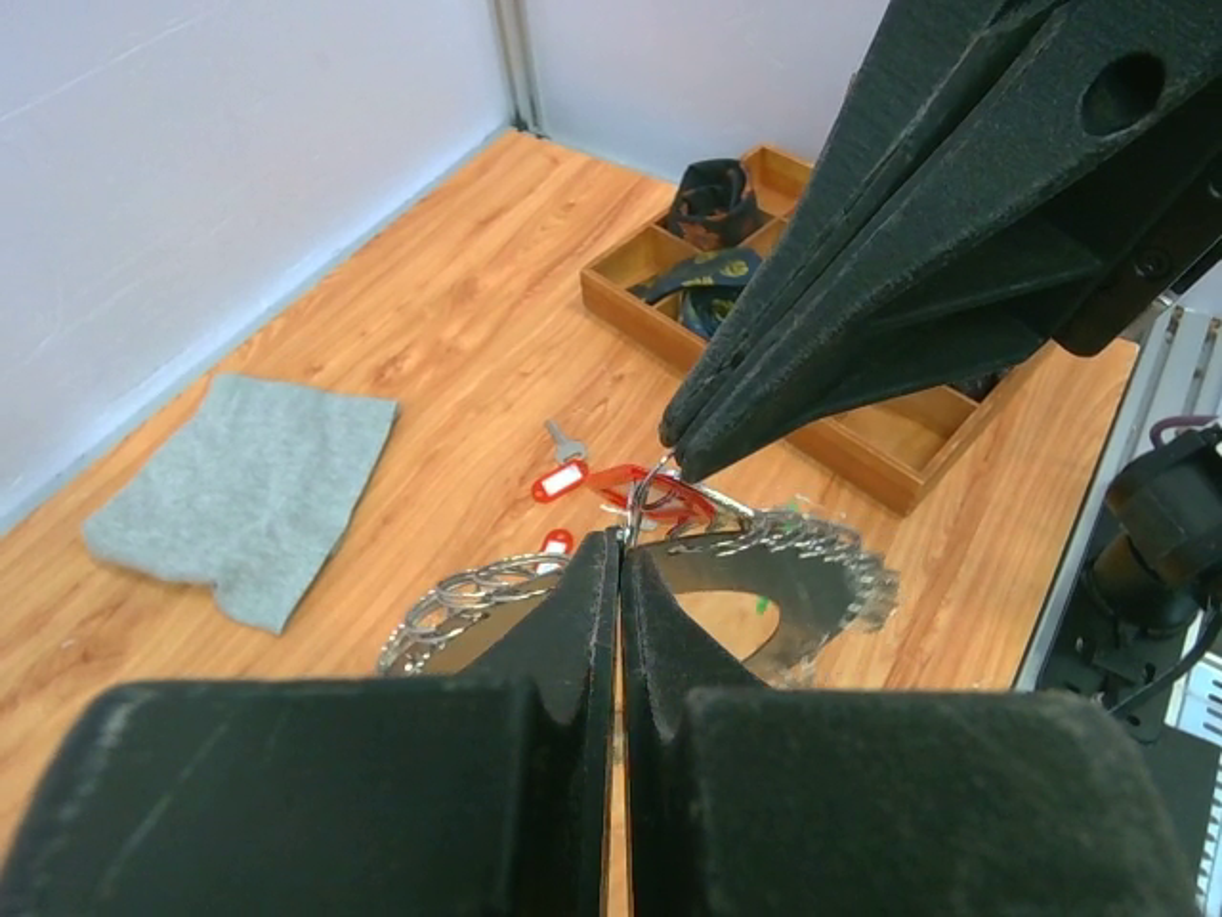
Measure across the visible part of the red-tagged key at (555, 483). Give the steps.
Real size ~ 4.8 cm
Opposite edges: (532, 496), (586, 467)
Size in pixels = sqrt((586 - 532)**2 + (496 - 467)**2) = 61 px
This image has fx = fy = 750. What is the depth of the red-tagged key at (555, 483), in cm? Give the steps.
Depth = focal length * real size / size in pixels = 750 * 4.8 / 61 = 59.0 cm
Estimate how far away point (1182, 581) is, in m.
0.403
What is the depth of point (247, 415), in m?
0.631
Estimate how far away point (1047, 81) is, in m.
0.094
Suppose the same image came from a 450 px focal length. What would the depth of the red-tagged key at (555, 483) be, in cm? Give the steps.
Depth = focal length * real size / size in pixels = 450 * 4.8 / 61 = 35.4 cm
